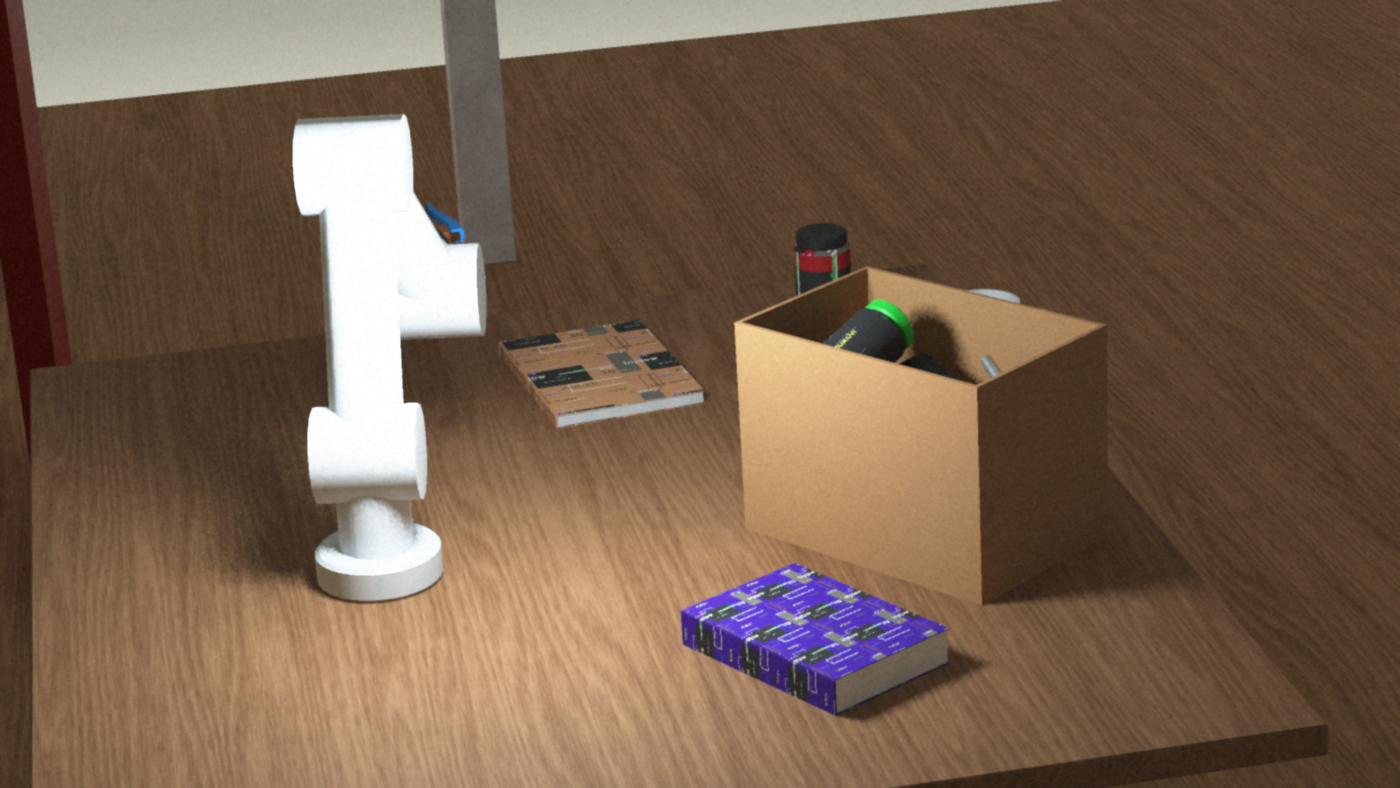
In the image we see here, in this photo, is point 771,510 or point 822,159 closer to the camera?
point 771,510

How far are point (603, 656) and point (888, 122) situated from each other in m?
4.23

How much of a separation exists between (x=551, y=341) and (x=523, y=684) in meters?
0.85

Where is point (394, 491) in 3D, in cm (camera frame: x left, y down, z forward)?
(29.2, 9.3, 299.8)

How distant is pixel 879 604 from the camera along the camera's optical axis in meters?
2.88

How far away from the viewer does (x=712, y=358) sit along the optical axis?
358.8 cm

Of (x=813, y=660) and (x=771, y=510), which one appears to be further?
(x=771, y=510)

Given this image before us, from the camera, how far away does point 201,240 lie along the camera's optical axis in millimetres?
6477

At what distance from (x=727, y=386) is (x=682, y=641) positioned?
0.65 meters

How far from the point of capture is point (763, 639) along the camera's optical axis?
2.82 meters

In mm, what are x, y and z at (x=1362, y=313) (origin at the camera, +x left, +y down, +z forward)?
(-1208, -147, 5714)

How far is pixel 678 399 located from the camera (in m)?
3.45

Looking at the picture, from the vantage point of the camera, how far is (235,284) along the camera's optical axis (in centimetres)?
620.5

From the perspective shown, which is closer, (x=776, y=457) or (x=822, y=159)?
(x=776, y=457)

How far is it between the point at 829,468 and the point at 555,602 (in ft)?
0.96

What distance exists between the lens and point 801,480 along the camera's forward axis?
10.038ft

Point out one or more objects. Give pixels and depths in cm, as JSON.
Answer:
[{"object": "book", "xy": [815, 638], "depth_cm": 281.7}]

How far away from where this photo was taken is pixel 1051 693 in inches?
108.98
